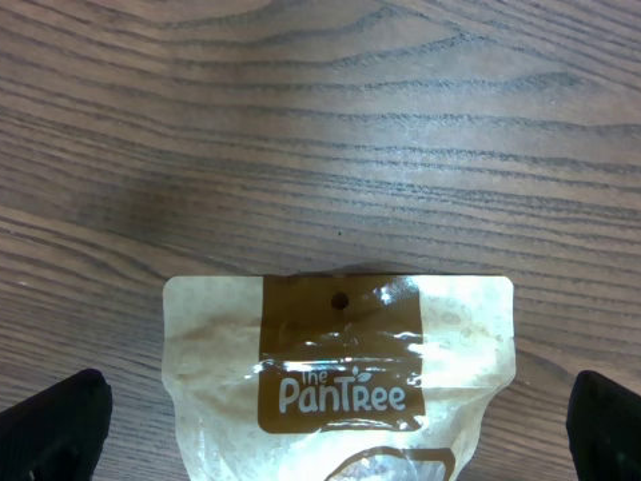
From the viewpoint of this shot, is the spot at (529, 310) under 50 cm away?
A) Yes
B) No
A
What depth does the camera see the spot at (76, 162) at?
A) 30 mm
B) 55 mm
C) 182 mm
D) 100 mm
C
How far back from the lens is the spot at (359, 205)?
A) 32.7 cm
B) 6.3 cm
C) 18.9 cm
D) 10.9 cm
C
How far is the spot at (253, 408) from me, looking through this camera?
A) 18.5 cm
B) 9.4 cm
A
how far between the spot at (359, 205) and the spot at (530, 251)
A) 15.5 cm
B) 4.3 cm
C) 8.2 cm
C
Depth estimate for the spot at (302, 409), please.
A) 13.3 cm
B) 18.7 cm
B
